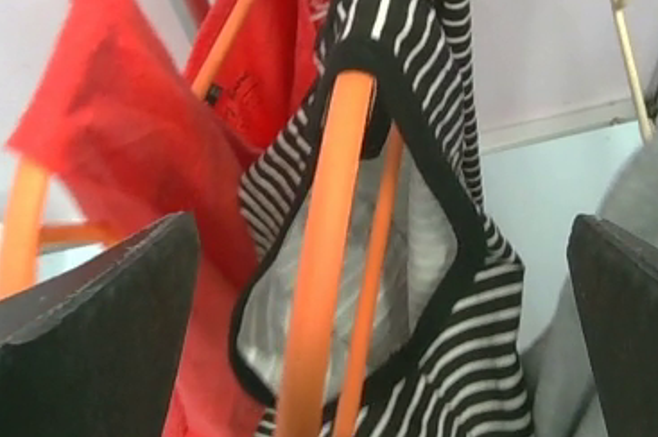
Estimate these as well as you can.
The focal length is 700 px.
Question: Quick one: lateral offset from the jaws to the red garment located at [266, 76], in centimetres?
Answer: 6.6 centimetres to the left

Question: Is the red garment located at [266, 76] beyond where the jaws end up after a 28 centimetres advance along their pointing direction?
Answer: no

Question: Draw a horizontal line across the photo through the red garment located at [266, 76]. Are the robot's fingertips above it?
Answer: no

